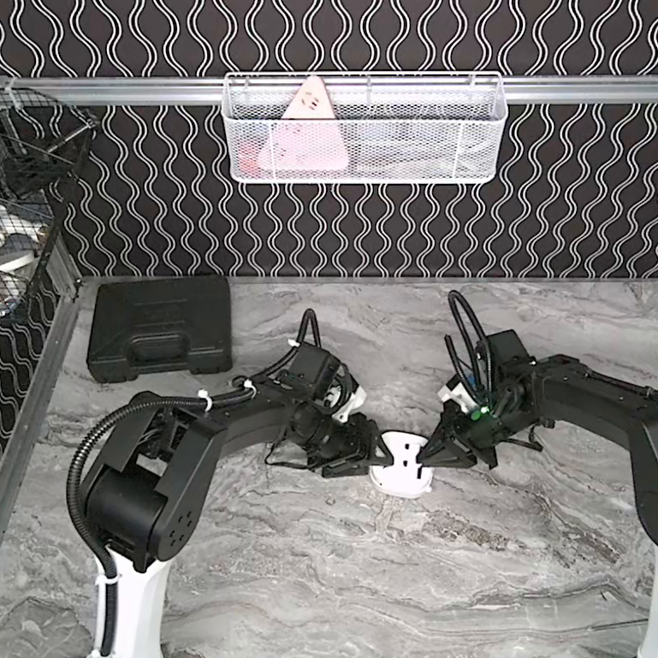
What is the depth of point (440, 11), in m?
0.898
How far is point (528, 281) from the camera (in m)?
1.263
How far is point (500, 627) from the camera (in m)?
0.838
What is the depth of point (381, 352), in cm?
113.0
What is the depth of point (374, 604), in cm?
85.6
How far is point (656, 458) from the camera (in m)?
0.543
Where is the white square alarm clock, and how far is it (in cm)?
(406, 476), 93.9 cm
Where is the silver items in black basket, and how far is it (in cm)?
(1, 249), 87.1 cm
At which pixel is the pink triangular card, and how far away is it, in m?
(308, 136), 0.881 m
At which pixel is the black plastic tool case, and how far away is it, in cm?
(157, 323), 109.4 cm
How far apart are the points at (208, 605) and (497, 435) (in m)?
0.450
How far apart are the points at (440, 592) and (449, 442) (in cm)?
20.5
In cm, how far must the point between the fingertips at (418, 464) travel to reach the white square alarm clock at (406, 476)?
2.8
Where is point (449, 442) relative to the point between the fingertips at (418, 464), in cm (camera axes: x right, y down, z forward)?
3.1, -4.5, -8.7
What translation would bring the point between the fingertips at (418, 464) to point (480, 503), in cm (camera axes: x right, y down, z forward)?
9.1, 5.7, -0.5
